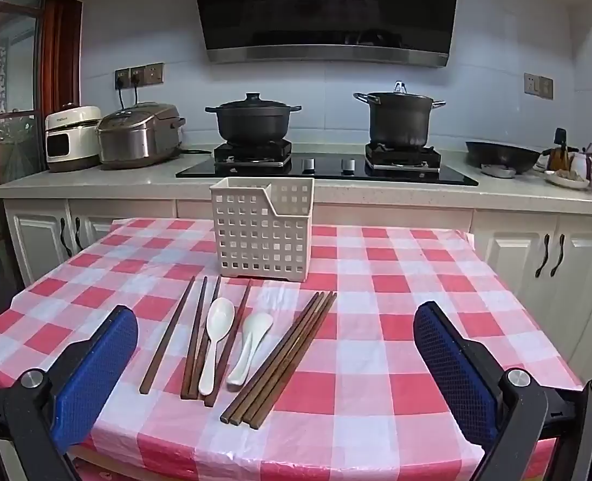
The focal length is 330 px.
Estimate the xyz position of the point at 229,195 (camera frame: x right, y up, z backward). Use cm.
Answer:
(-9.6, 6.5, -47.6)

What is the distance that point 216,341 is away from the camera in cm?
37.0

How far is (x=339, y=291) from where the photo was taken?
490mm

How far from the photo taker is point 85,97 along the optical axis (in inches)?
50.16

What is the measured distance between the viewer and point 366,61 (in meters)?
1.14

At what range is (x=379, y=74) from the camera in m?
1.16

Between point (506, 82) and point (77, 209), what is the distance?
1.67m

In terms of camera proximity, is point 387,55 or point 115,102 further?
point 115,102

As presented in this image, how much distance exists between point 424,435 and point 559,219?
0.81m

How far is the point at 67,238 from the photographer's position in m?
0.87

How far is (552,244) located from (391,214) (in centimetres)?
51.8

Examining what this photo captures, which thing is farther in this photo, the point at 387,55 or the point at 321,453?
the point at 387,55

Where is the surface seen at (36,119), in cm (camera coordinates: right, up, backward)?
(-123.8, 55.7, -116.1)

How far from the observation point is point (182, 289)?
487mm

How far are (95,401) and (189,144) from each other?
54.43 inches

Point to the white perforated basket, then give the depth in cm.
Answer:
[264, 231], 49.1 cm

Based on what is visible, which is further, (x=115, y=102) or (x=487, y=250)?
(x=115, y=102)

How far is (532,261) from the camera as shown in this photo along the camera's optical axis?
0.78 m
